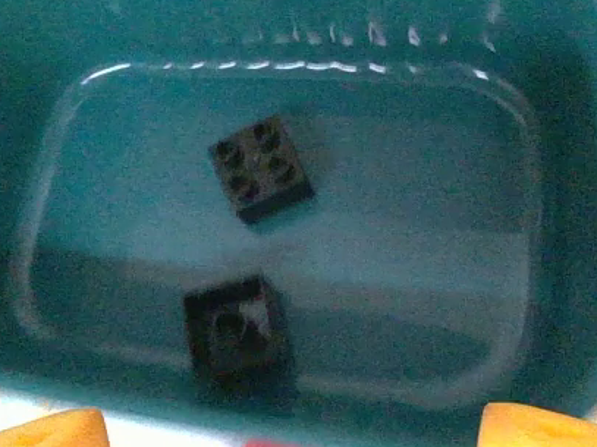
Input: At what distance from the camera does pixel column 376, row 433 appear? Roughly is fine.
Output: 150 millimetres
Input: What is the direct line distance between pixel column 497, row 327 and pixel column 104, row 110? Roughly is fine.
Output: 195 millimetres
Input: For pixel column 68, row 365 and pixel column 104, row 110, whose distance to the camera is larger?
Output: pixel column 104, row 110
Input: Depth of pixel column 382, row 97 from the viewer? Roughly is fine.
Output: 240 millimetres
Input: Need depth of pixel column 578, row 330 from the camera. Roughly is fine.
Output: 161 millimetres
